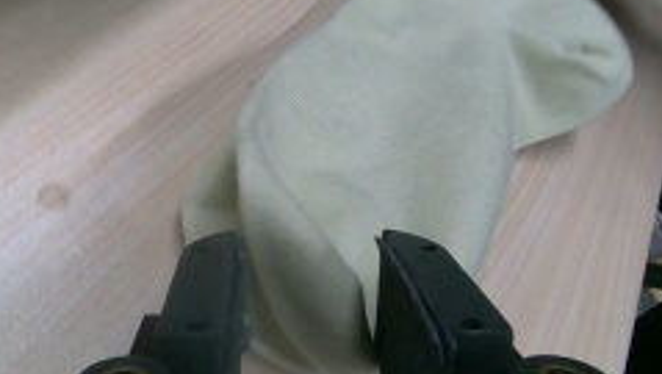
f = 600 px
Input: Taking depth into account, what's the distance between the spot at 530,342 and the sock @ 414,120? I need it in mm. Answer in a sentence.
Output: From the spot at 530,342 to the sock @ 414,120 it is 71 mm.
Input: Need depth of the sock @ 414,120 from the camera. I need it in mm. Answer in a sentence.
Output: The distance between the lens and the sock @ 414,120 is 172 mm.
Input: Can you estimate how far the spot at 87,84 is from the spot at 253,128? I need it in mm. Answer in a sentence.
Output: The direct distance between the spot at 253,128 and the spot at 87,84 works out to 41 mm.
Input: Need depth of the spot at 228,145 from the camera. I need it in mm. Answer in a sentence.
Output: Along the camera's viewing axis, the spot at 228,145 is 140 mm out.
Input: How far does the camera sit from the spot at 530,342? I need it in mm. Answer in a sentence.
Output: In this image, the depth of the spot at 530,342 is roughly 175 mm.
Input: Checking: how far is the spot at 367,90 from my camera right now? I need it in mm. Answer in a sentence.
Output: The spot at 367,90 lies at roughly 172 mm from the camera.
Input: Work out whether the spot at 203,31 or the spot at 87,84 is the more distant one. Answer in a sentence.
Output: Checking the spot at 203,31 against the spot at 87,84, the farther from the camera turns out to be the spot at 203,31.
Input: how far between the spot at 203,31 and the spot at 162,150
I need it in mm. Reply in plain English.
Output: Straight-line distance, the spot at 203,31 to the spot at 162,150: 41 mm.
